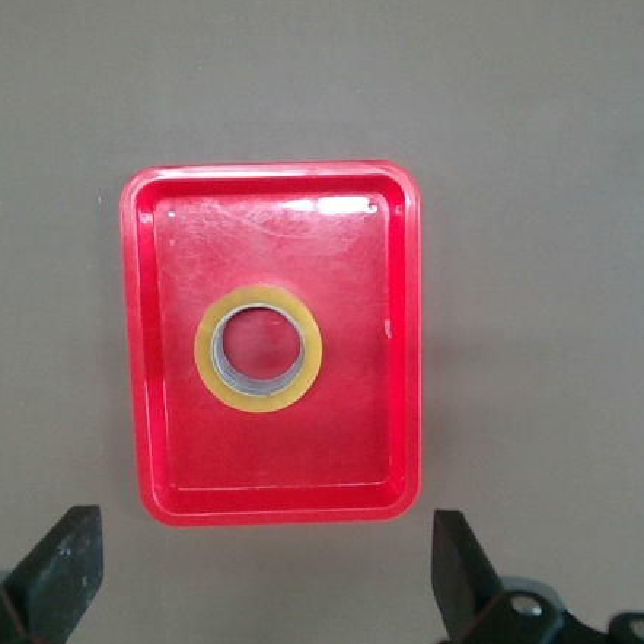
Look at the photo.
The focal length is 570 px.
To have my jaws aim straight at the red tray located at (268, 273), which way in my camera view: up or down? up
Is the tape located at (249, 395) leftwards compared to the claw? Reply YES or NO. YES
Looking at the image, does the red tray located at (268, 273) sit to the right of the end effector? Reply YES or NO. NO
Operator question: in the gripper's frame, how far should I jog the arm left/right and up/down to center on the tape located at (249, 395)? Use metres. 0.039 m to the left, then 0.047 m down
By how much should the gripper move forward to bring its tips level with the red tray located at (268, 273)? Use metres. 0.382 m
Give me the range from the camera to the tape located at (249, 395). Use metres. 0.499 m
